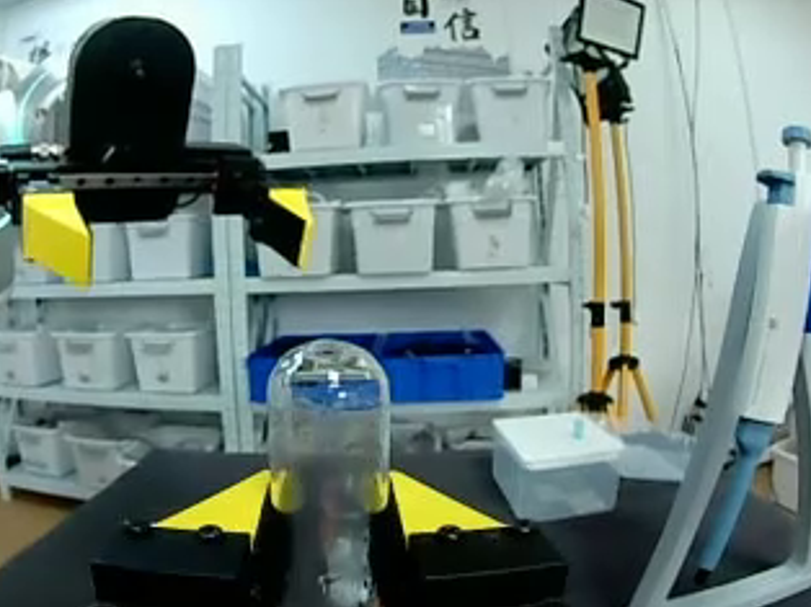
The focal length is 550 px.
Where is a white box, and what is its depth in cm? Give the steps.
Location: (393, 231)
Edges: (355, 236), (432, 236)
Size in pixels = 432 - 355 = 77 px
Real size ≈ 24.3 cm
Depth = focal length × real size / size in pixels = 550 × 24.3 / 77 = 173.6 cm
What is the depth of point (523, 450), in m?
0.463
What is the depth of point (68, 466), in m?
2.036
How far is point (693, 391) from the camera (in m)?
2.143
